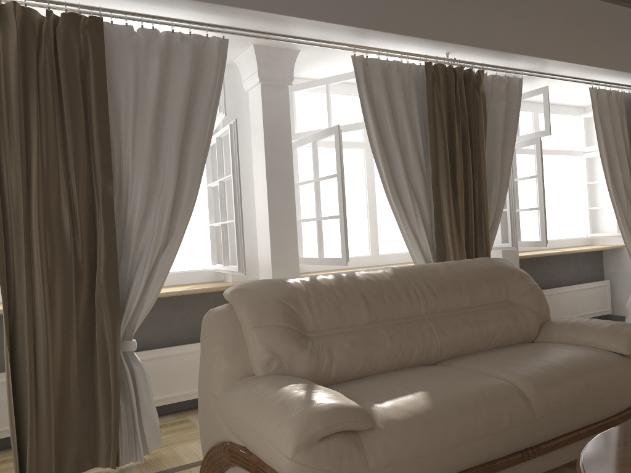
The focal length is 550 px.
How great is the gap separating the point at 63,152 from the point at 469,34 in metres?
2.67

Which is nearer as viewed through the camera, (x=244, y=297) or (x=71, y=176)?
(x=244, y=297)

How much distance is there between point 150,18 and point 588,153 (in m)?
4.86

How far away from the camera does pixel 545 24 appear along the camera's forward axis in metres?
4.08

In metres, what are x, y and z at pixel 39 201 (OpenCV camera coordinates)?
(-1.23, -0.16, 2.44)

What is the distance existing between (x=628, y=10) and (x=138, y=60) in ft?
13.5

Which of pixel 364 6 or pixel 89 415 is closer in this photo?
pixel 89 415

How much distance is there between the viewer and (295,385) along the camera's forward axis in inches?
75.3

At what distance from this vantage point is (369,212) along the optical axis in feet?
14.7

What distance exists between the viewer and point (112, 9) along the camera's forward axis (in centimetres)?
264

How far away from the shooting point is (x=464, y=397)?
2019 mm

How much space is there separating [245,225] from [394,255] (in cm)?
141

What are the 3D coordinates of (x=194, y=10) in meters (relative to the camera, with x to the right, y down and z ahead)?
(-0.63, -1.18, 2.85)

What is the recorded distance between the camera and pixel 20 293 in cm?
243

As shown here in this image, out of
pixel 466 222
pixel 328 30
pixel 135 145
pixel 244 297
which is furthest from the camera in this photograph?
pixel 466 222

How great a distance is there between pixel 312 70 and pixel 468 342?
234cm

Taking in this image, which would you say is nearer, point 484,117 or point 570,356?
point 570,356

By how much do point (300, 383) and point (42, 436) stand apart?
1.30m

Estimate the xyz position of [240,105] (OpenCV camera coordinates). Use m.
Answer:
(-0.52, -0.92, 3.82)

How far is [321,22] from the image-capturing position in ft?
10.2

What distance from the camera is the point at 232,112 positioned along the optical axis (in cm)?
378

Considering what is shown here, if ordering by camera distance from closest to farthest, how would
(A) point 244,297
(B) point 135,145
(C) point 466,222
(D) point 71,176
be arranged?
(A) point 244,297 < (D) point 71,176 < (B) point 135,145 < (C) point 466,222

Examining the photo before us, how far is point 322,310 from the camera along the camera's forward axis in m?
2.40
